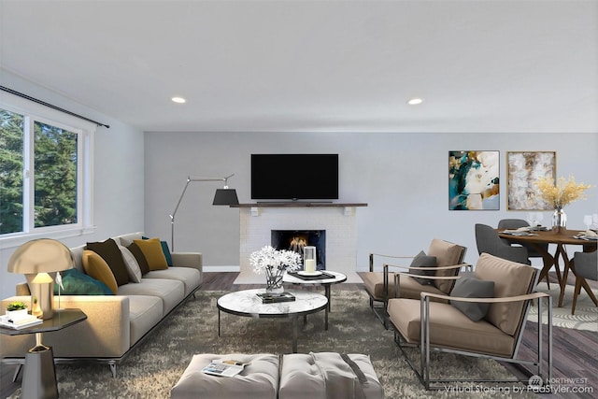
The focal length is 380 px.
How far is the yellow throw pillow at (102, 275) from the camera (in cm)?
312.3
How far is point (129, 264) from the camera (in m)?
3.721
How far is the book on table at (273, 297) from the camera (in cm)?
334.5
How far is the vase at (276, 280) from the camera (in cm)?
359.2
